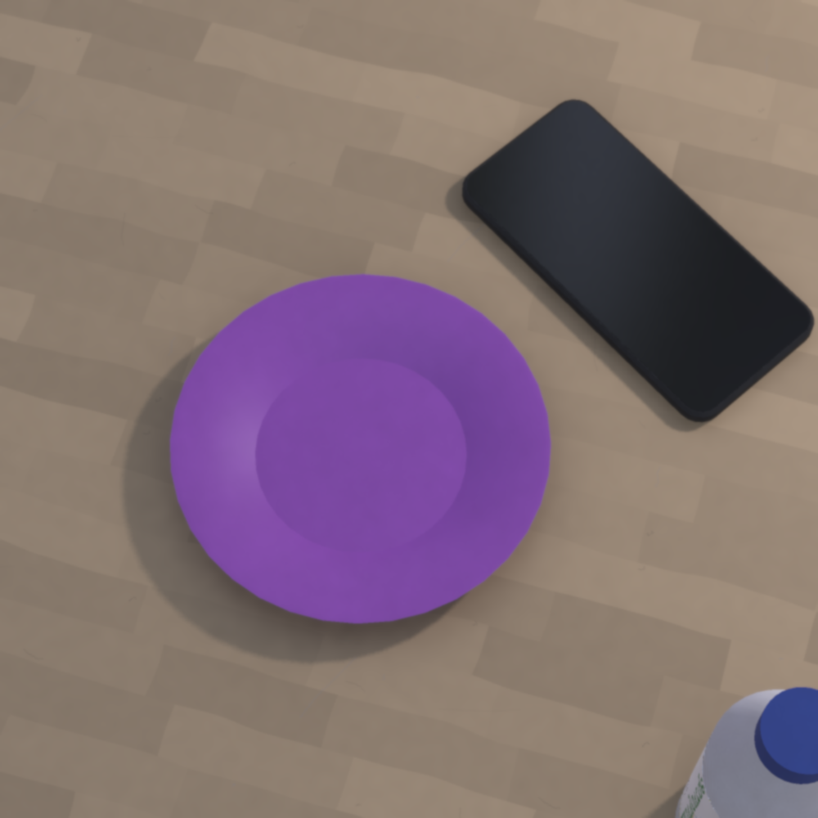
I need to know if the plate seen at 360,448 is closer than 0.4 meters to the camera. Return a boolean.
false

What distance is the phone seen at 638,259 from the camera at?
The camera is 0.922 meters from the phone seen at 638,259.

Tell me the distance between the phone seen at 638,259 and the plate seen at 360,448.
Best guess: 0.150 meters.

How far is point 565,591 from point 204,119?
Best guess: 0.277 meters.

What's the 3D distance point 184,580 to point 246,153?
Around 0.206 meters.

How far back from the lens is point 184,580?
0.867 meters from the camera.

Distance from point 471,387 to point 441,29?
About 0.190 meters.

How far off is point 316,358 from whoever took this picture?
It's roughly 0.904 meters from the lens.

